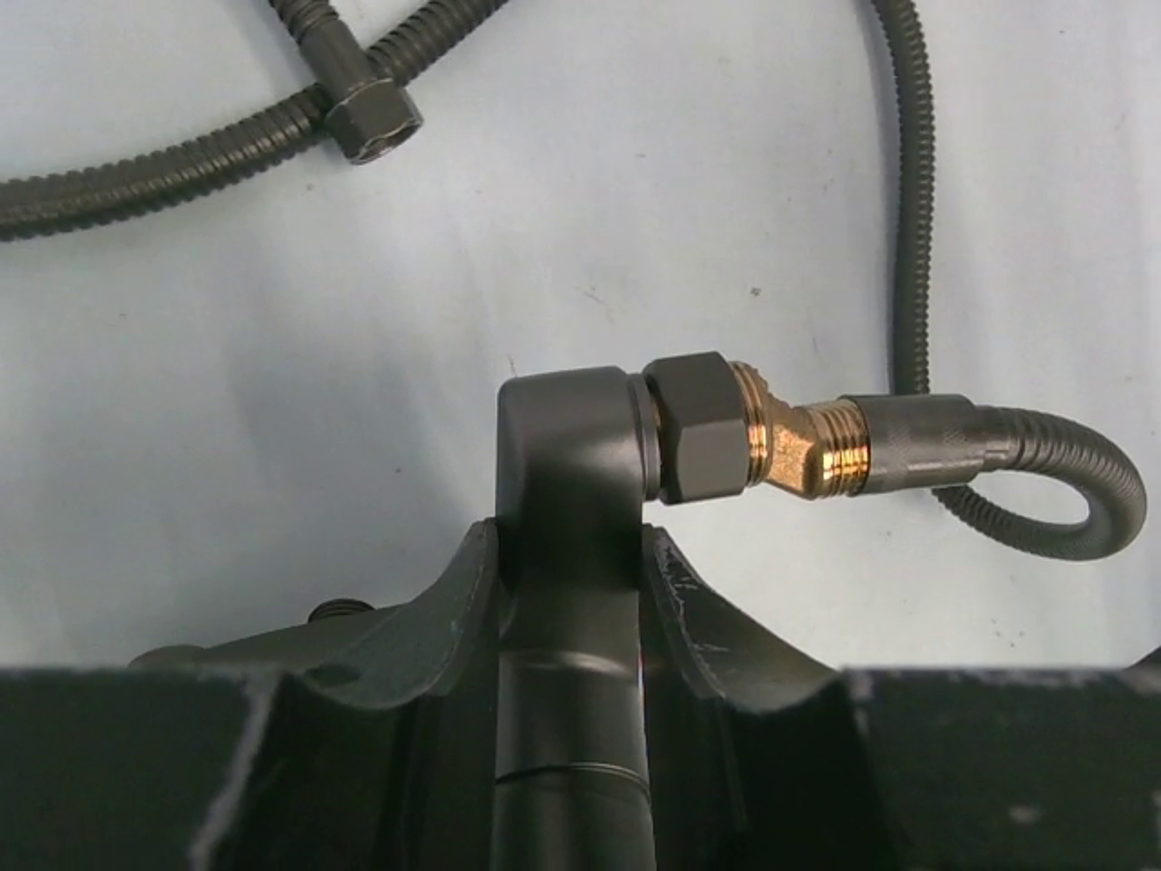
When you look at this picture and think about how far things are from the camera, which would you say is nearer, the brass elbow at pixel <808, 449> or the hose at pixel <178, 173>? brass elbow
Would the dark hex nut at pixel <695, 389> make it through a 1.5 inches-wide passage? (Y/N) Y
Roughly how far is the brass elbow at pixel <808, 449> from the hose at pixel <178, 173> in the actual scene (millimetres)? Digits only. 166
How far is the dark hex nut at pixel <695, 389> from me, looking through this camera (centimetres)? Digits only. 13.8
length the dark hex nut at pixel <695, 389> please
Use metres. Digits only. 0.028
